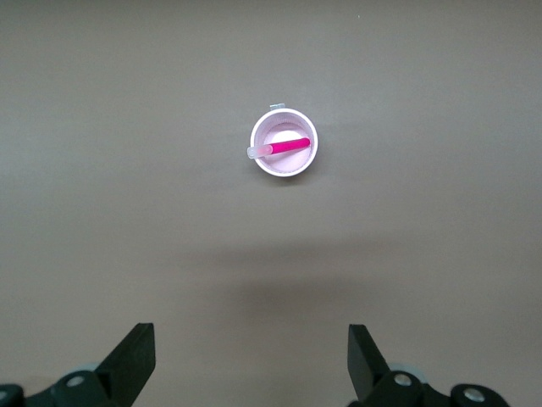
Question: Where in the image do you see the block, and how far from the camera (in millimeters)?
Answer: I don't see any block in this image.

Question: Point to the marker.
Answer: [287, 146]

